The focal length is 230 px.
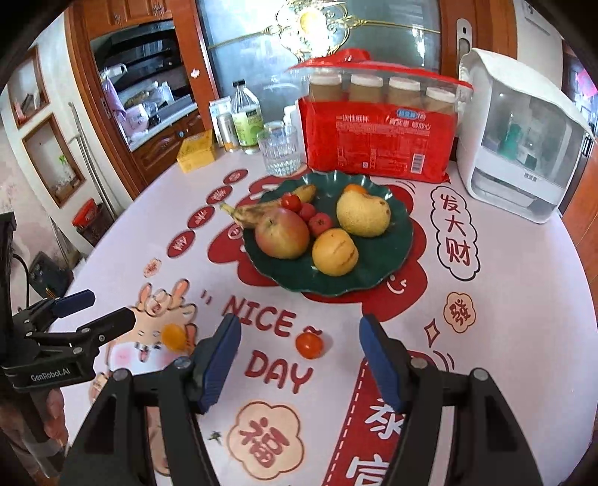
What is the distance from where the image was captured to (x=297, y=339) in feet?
0.72

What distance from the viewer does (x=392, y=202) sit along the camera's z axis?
1.064 feet

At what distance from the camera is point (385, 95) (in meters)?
0.29

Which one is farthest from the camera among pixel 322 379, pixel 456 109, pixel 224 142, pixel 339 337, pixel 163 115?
pixel 163 115

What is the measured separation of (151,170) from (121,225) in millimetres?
969

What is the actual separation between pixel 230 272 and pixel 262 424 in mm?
200

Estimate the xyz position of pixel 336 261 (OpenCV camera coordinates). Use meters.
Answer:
(0.039, 0.005, 0.242)

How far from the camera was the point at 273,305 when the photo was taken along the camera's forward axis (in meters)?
0.27

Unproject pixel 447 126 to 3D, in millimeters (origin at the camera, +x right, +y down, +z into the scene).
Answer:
(249, -221, 279)

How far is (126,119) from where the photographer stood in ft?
2.85

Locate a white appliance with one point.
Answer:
(523,138)

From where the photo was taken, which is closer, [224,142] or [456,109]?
[456,109]

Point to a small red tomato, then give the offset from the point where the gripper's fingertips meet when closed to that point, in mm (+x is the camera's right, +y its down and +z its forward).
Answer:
(309, 345), offset (8, 49, 83)

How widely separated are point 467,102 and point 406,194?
23.2cm

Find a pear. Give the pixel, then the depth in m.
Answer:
(363, 213), 0.268 m

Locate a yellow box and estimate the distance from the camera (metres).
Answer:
(196, 151), 0.507 metres

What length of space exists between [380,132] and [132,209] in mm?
603

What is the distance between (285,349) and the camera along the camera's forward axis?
0.764 ft

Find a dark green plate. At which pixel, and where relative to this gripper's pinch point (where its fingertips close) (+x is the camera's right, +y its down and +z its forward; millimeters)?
[392, 258], offset (113, -35, 135)

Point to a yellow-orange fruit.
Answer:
(334, 252)

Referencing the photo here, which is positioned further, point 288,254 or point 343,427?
point 288,254

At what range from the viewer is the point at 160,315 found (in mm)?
274

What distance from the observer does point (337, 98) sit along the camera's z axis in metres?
0.30
